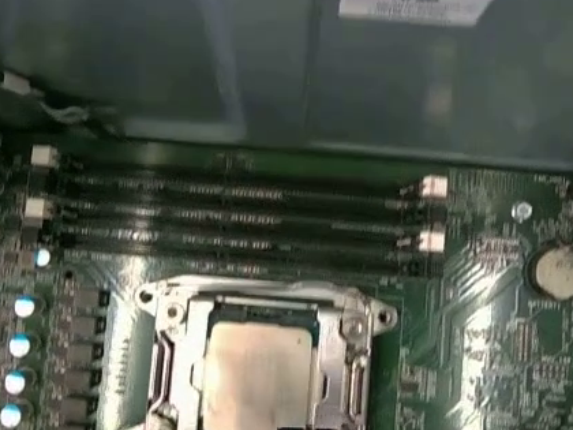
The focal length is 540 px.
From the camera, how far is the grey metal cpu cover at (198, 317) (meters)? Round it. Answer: approximately 0.20 meters
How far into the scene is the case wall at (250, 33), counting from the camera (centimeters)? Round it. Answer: approximately 13 centimeters
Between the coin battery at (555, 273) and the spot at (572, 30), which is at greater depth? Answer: the coin battery at (555, 273)
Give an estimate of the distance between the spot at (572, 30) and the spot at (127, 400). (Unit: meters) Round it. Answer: approximately 0.19 meters
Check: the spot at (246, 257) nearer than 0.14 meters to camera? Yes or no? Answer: no
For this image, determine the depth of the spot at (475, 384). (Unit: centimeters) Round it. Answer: approximately 21 centimeters
